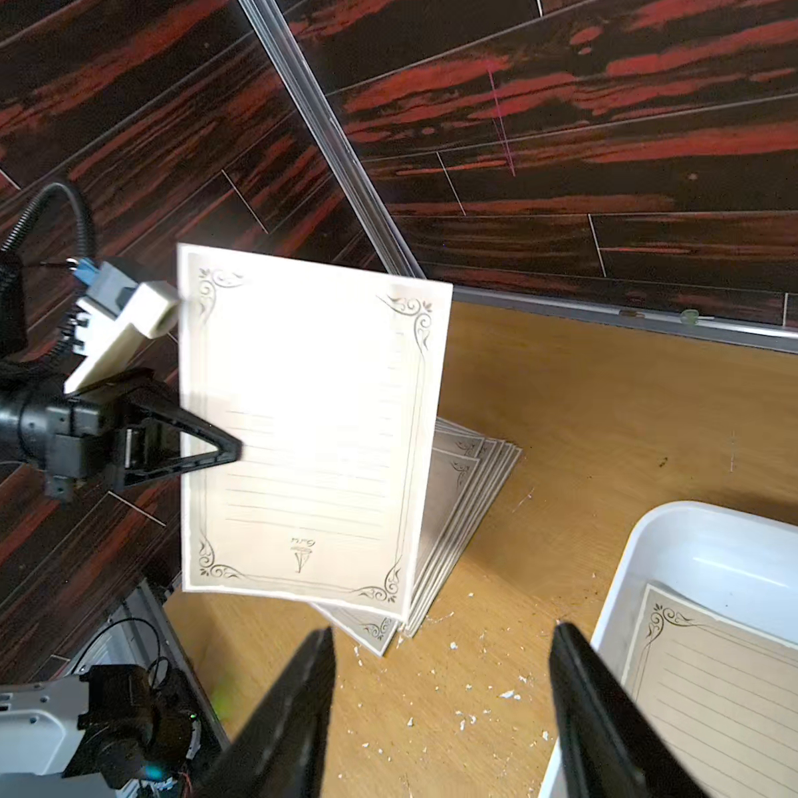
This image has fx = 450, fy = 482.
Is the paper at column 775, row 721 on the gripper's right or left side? right
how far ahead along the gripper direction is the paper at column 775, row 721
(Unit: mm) 141 millimeters
